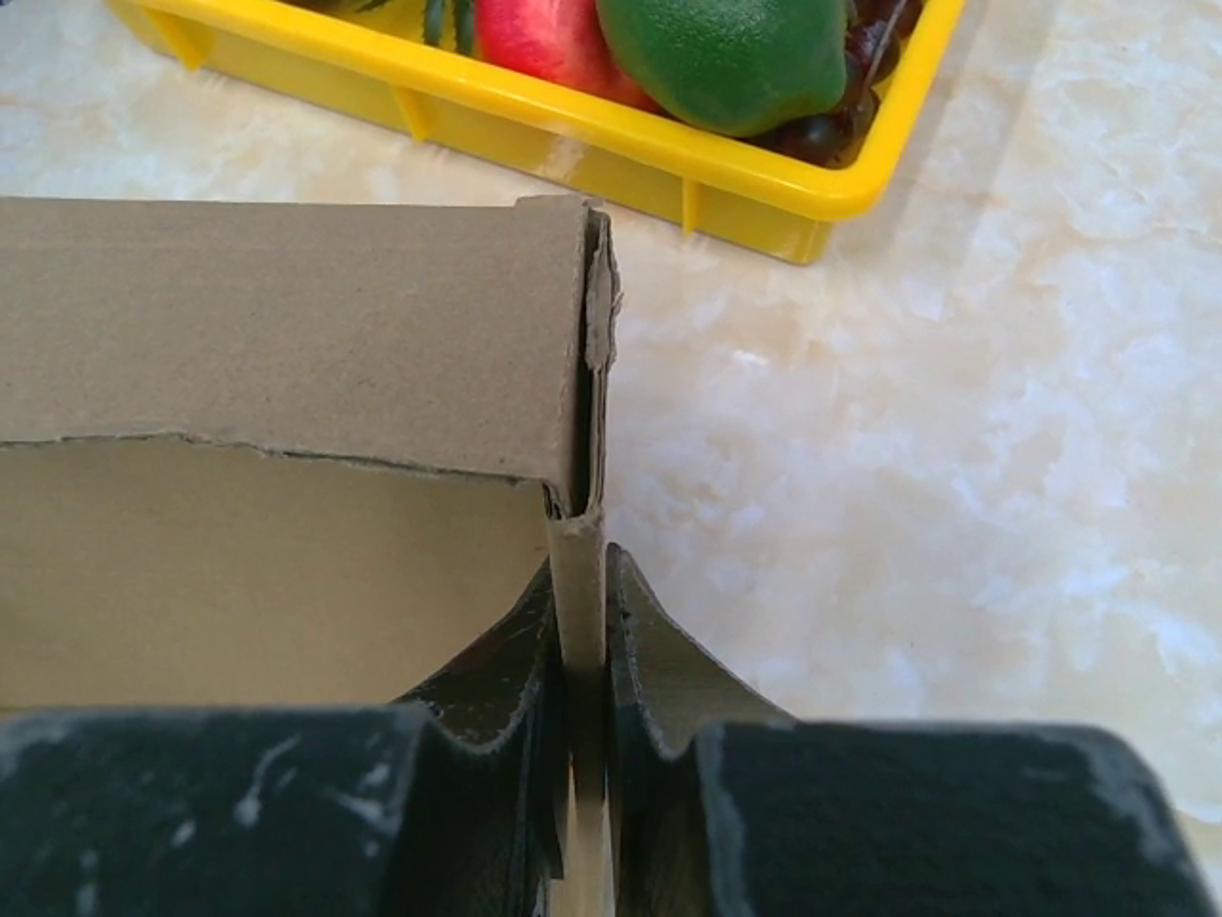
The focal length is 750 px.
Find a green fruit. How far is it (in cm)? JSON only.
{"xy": [739, 67], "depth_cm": 21.3}
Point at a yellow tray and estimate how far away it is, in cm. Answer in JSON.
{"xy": [363, 65], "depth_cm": 27.2}
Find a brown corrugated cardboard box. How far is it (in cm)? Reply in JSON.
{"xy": [302, 428], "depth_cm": 7.8}
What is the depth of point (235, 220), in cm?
10.8
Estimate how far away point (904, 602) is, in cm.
24.9
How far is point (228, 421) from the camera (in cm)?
7.9
